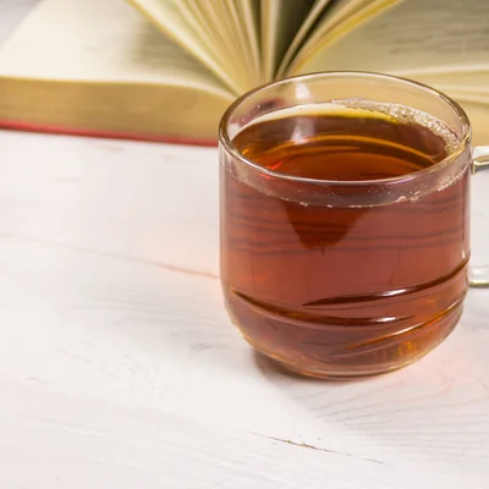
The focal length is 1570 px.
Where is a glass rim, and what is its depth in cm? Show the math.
Position in the image: (344, 183)
Edges: (219, 130), (468, 130)
Apparent size = 468 − 219 = 249 px
Physical size ≈ 7.9 cm
Distance = focal length × physical size / apparent size = 1570 × 7.9 / 249 = 49.8 cm
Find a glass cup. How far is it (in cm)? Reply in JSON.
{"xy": [356, 231], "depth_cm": 47.7}
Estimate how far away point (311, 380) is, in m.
0.518
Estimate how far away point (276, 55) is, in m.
0.652
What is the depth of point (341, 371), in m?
0.506
